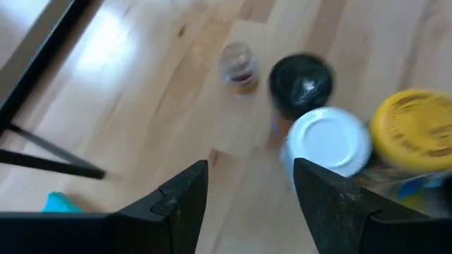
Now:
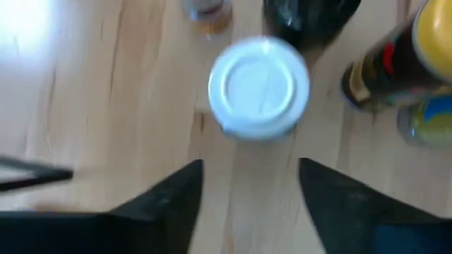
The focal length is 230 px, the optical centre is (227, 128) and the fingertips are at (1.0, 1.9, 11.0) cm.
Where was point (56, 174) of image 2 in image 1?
[90, 169]
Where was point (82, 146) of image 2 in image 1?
[118, 155]
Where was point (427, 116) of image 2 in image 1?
[400, 195]
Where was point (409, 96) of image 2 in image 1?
[376, 174]
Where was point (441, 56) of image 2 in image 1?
[384, 149]
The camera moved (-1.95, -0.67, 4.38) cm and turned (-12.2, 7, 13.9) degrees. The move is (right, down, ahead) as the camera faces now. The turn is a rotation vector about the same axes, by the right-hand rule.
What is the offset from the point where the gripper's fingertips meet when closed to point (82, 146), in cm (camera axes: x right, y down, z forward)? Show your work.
Same point in image 1: (118, 155)
Lens distortion: small
Without the rotation = (118, 155) rotated by (12.2, -7, -13.9) degrees = (88, 137)
Shift in y = 137 − 146 = -9 px, too small to triangulate
Depth ≈ 22.9 cm
Right of the camera ≈ -14.6 cm
Down from the camera ≈ 1.8 cm
From the fingertips = (right, down, depth) − fingertips = (-14.6, 1.8, 22.9) − (1.0, 1.9, 11.0) = (-15.6, -0.1, 11.9) cm
Would closing now pinch that exact spot? no
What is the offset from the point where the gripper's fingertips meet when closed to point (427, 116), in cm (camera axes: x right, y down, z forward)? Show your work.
Same point in image 1: (400, 195)
Lens distortion: small
Without the rotation = (400, 195) rotated by (12.2, -7, -13.9) degrees = (361, 106)
Shift in x = 361 − 427 = -66 px
Pixels from centre = 361 − 227 = 134 px
Depth = (focal length × move right − pixels from centre × move ahead) / shift = (230 × (-1.95) − 134 × 4.38) / (-66) = (-448.5 − 586.92) / (-66) = -1035.42 / (-66) = 15.7 cm
Right of the camera ≈ 13.9 cm
Down from the camera ≈ -0.8 cm
From the fingertips = (right, down, depth) − fingertips = (13.9, -0.8, 15.7) − (1.0, 1.9, 11.0) = (12.9, -2.7, 4.7) cm
Would closing now pinch that exact spot? no
